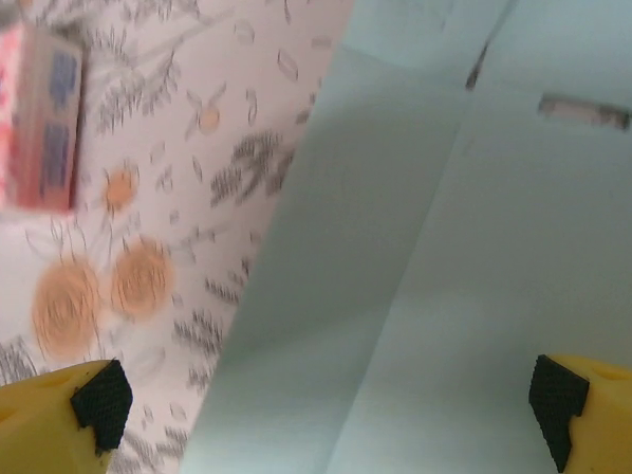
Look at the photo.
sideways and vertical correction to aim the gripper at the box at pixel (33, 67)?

Left 11.5 centimetres, up 5.8 centimetres.

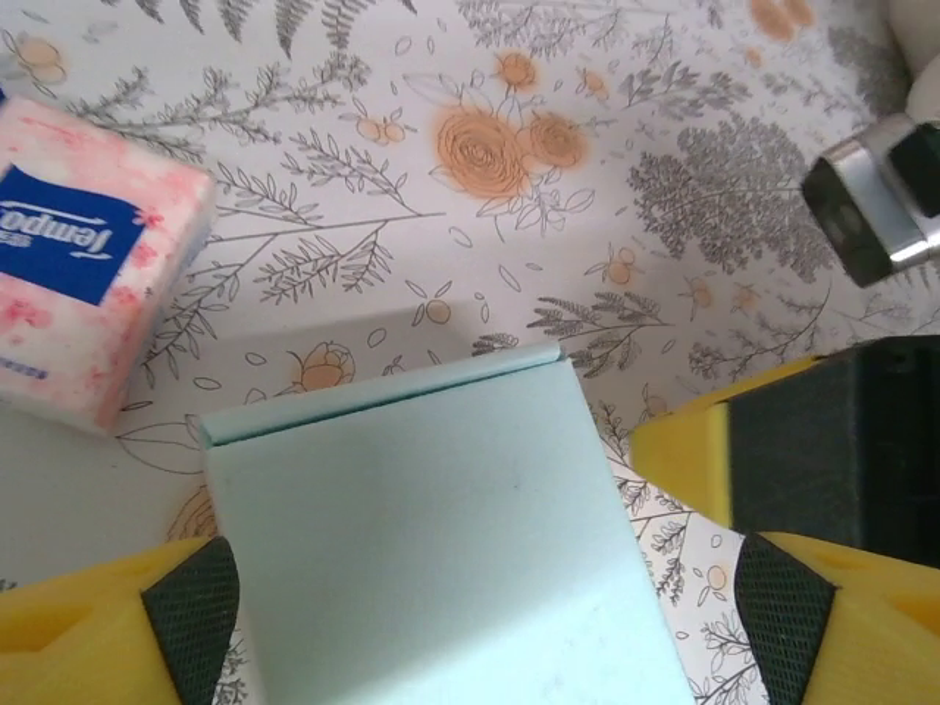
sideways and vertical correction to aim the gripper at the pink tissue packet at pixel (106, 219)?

Left 9.5 centimetres, up 4.0 centimetres.

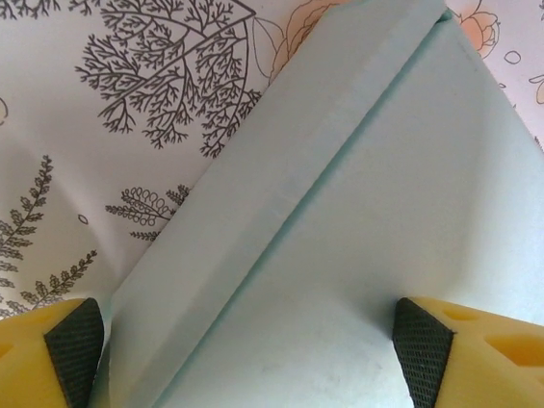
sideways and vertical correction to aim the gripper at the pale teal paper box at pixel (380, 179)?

Right 2.9 centimetres, up 3.6 centimetres.

